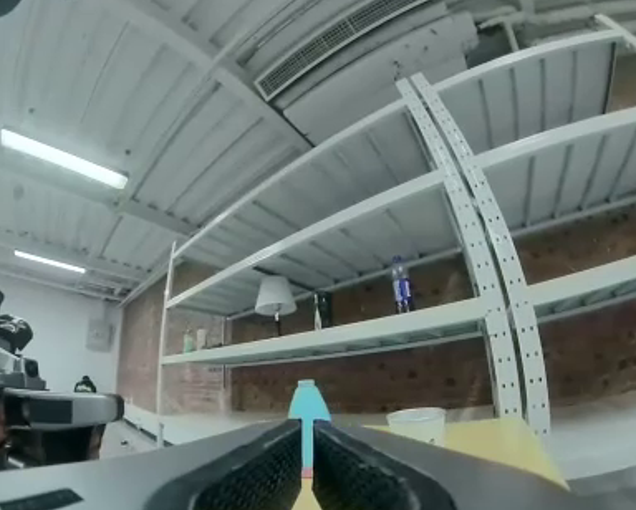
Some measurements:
Q1. depth of pixel [212, 187]
Use centimetres. Just the number.
A1. 267

Q2. Report the depth value at the container seen at [307, 404]. Use centimetres. Just the number.
A2. 33

Q3. Please report how much more distance separates the camera from pixel [134, 179] than from pixel [424, 287]. Use centimetres. Just the number.
A3. 102

Q4. As seen in the photo, which lies farther from the camera: the cup seen at [414, 423] or pixel [103, 300]?
A4. pixel [103, 300]

Q5. Tell me the distance from the viewpoint to pixel [423, 113]. Use centimetres. Just the number.
A5. 86

Q6. Compared to pixel [318, 68], how much farther from the lens is pixel [236, 325] (centimetres)? Just the number.
A6. 61

Q7. Find the distance between the cup seen at [414, 423] and pixel [103, 300]. Use centimetres. Just the number.
A7. 646

